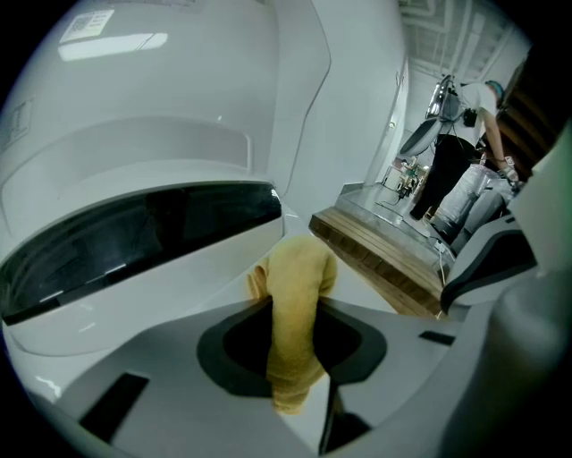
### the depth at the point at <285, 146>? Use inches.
6.2 in

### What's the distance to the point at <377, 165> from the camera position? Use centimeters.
166.3 cm

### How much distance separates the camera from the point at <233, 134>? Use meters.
0.135 m

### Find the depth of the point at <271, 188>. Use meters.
0.136 m

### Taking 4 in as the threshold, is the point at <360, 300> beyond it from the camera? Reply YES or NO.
YES

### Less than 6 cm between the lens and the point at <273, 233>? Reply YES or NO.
NO

